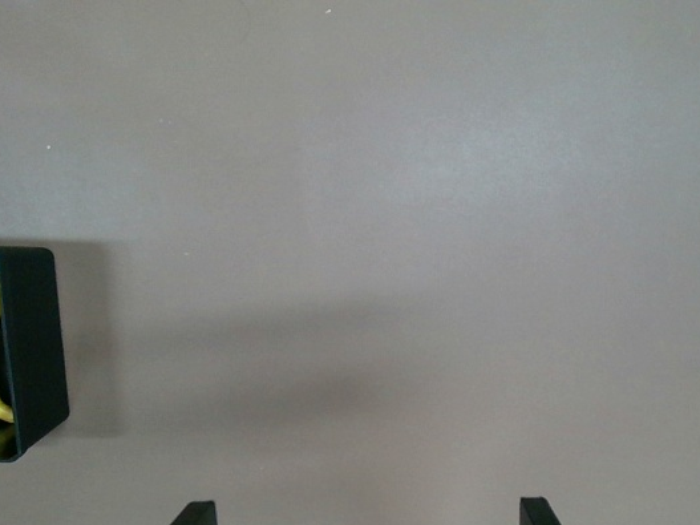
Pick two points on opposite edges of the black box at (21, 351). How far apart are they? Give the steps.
Actual size ≈ 23.0 cm
Endpoints: (21, 247), (21, 453)
Size in the image = 453 − 247 = 206 px
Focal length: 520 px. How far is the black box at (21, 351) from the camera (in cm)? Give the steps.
Depth = focal length × actual size ÷ size in the image = 520 × 23.0 ÷ 206 = 58.1 cm
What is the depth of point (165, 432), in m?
0.671
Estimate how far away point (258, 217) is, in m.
0.613
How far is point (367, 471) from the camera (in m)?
0.678
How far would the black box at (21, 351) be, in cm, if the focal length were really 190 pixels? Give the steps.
Depth = focal length × actual size ÷ size in the image = 190 × 23.0 ÷ 206 = 21.2 cm
